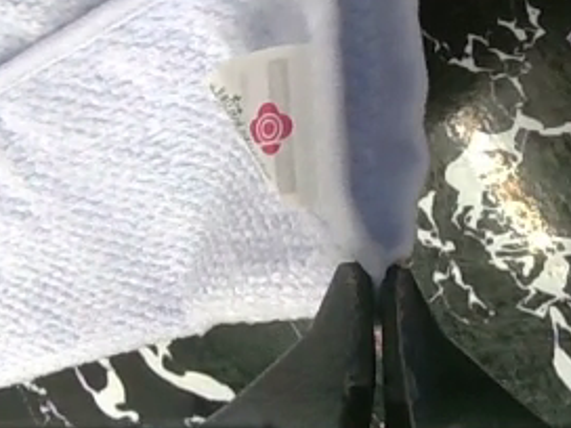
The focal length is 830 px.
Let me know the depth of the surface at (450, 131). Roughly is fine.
around 200 millimeters
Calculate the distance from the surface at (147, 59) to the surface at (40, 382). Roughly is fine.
around 165 millimeters
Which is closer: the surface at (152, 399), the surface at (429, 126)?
the surface at (429, 126)
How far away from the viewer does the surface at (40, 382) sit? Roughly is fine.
around 333 millimeters
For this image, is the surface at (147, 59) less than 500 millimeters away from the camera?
yes
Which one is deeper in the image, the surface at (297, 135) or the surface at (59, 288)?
the surface at (59, 288)
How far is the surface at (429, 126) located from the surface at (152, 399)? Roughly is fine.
around 163 millimeters
